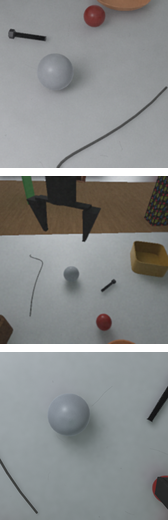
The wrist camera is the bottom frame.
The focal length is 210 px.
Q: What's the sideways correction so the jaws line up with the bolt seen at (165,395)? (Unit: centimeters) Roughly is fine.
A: right: 15 centimeters
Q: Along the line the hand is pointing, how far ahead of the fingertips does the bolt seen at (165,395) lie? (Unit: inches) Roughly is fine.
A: 7 inches
